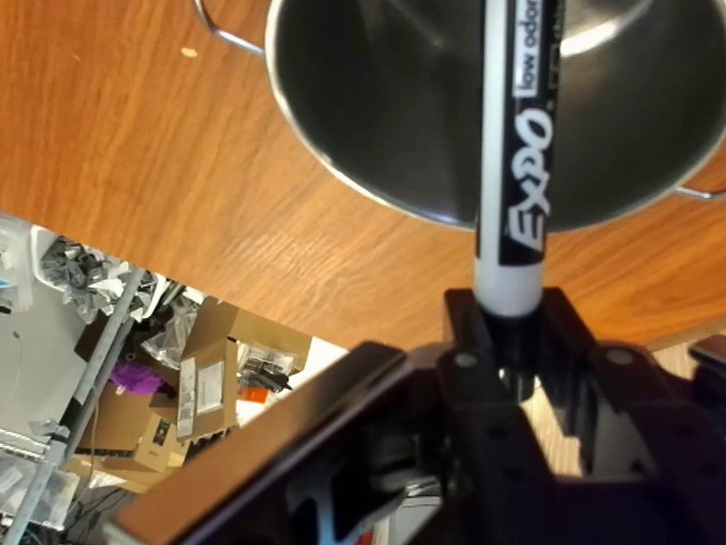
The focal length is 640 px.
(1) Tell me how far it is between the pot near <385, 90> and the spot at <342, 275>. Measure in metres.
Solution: 0.179 m
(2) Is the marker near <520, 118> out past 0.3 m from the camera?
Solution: Nope
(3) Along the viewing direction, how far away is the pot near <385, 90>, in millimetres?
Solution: 186 mm
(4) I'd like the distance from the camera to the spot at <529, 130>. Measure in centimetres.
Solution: 13.3 cm
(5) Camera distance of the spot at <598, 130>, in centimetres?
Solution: 17.2 cm
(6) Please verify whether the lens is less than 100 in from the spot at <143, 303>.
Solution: Yep
